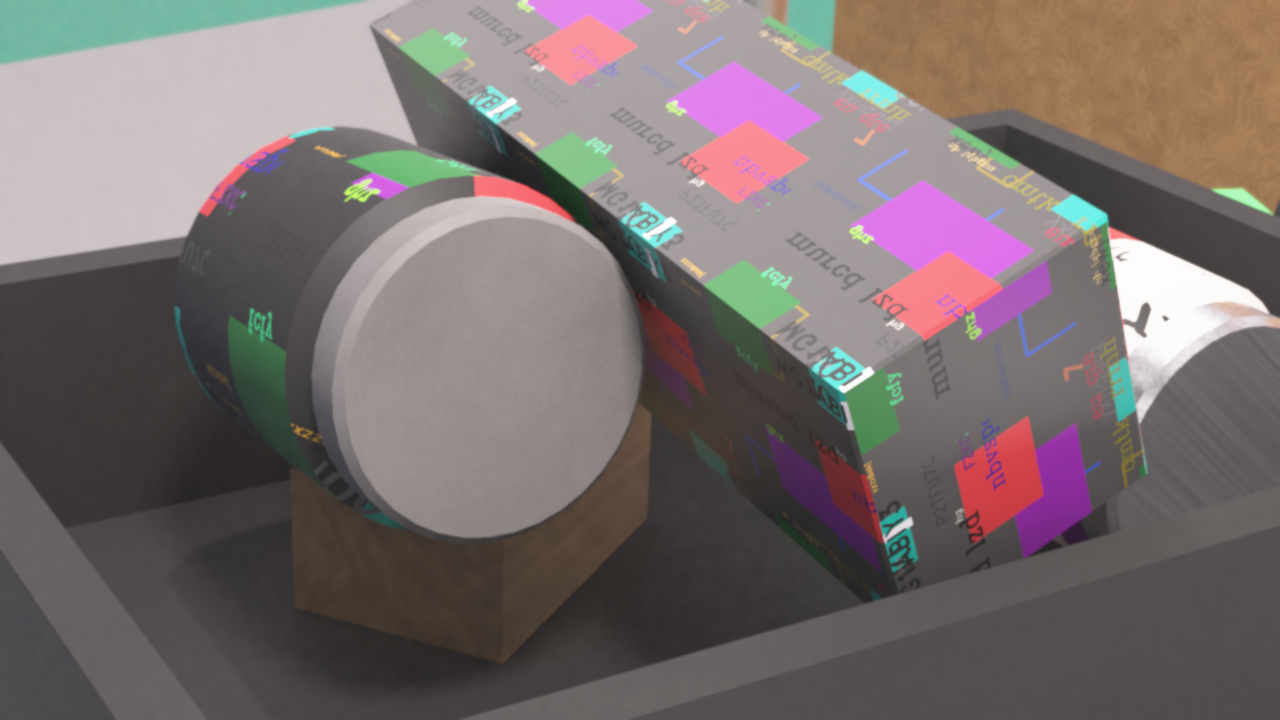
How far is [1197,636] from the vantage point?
17.70 inches

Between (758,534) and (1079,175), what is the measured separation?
0.568 ft

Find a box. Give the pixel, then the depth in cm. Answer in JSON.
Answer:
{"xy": [807, 271], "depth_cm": 43.1}

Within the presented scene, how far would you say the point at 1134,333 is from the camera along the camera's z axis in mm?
544

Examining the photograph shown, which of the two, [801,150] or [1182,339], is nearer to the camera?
[801,150]

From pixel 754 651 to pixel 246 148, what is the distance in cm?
55.1

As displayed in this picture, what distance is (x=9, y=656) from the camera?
0.43 m

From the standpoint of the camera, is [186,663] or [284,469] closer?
[186,663]

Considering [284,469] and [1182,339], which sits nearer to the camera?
[1182,339]

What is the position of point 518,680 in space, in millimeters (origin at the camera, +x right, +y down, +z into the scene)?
(-29, 77, 520)

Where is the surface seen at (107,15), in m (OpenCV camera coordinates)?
(-0.874, -0.566, 3.577)

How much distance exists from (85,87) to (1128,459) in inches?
25.02

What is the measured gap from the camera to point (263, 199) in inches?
19.33

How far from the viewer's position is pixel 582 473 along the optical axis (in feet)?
1.56

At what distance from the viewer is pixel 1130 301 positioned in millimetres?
548

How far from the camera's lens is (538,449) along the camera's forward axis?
0.47 m

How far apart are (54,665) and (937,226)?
0.618ft

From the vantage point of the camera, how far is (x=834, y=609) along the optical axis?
1.827 feet
